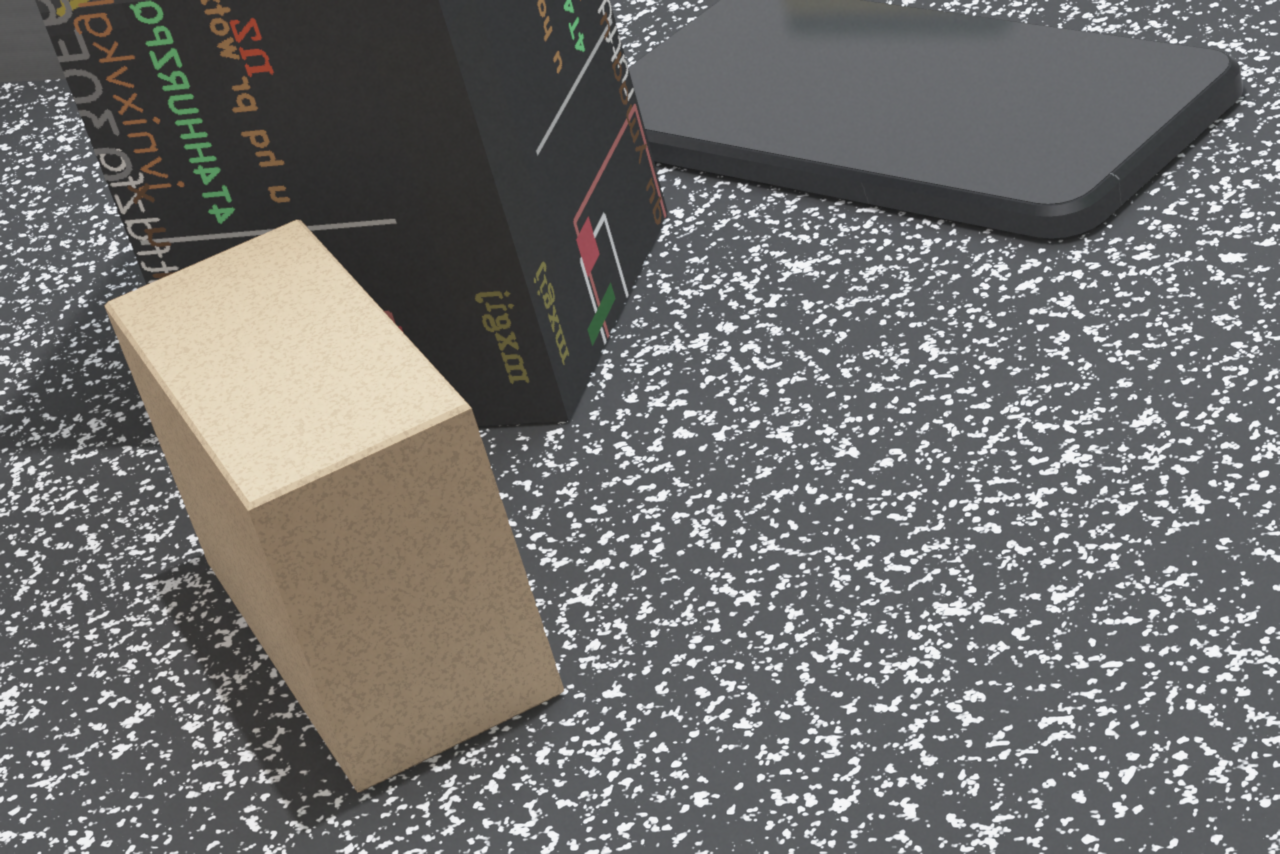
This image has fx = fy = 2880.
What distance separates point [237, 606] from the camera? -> 52.8 cm.
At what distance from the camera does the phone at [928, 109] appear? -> 61.0 cm.
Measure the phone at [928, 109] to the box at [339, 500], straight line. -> 20.8 cm.
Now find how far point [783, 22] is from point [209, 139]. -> 17.3 cm.
